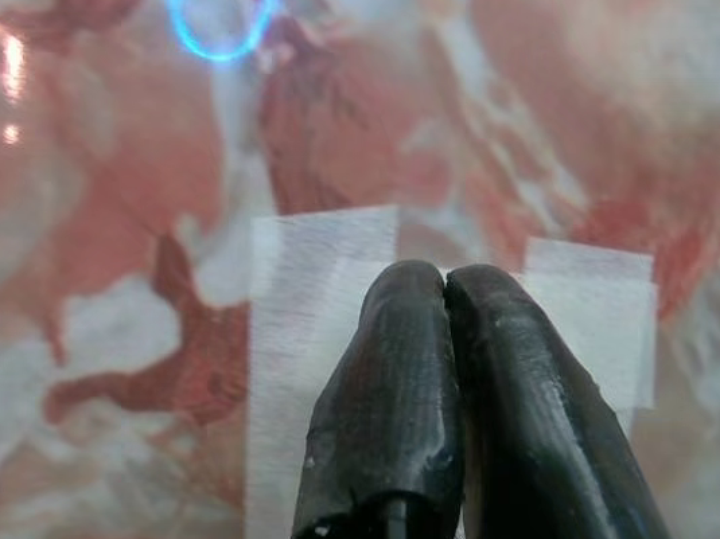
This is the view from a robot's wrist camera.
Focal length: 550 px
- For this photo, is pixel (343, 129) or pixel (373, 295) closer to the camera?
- Pixel (373, 295)
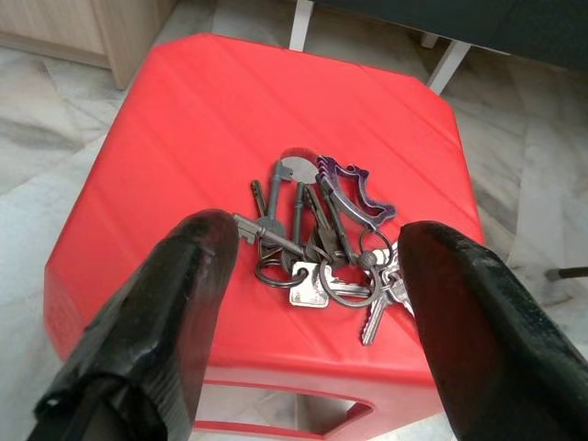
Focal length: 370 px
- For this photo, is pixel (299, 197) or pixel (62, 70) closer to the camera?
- Pixel (299, 197)
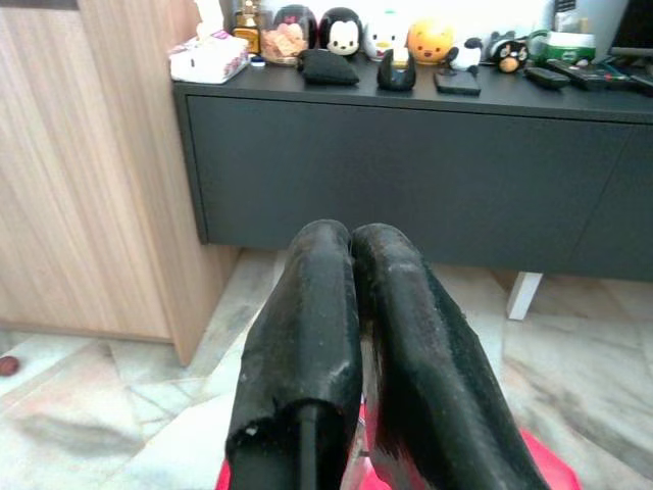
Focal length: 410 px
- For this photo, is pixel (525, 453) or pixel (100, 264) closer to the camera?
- Pixel (525, 453)
